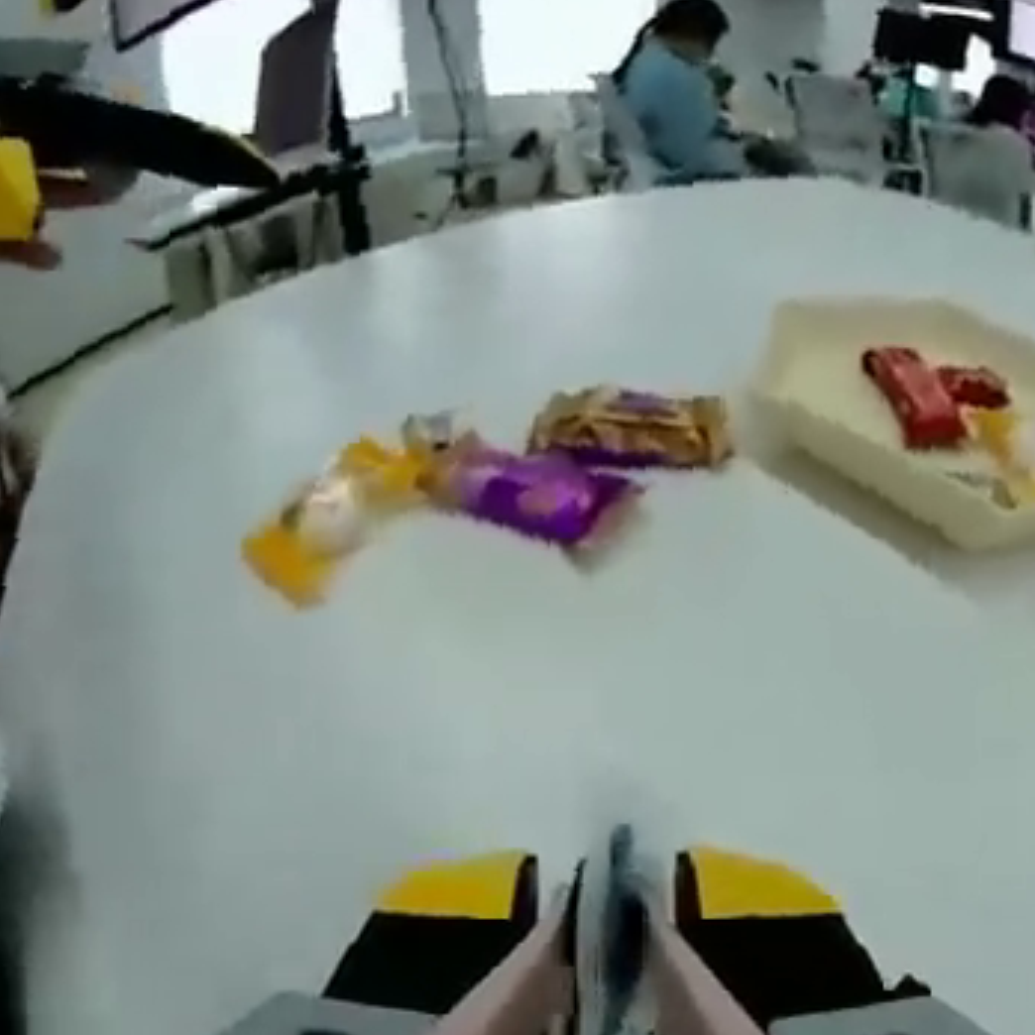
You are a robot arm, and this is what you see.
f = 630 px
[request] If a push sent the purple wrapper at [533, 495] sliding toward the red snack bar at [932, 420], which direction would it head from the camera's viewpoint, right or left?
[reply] Right.
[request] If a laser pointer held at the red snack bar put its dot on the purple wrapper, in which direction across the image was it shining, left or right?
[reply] Left.
